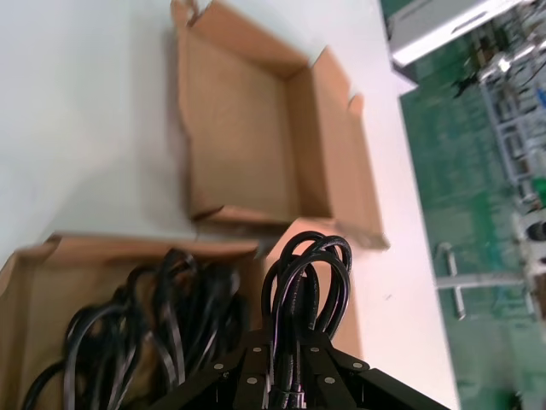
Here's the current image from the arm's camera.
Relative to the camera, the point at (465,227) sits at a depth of 2.79 m.
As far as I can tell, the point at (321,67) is 0.50 m from the camera.
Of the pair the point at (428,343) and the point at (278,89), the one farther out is the point at (428,343).
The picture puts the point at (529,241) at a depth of 1.33 m.
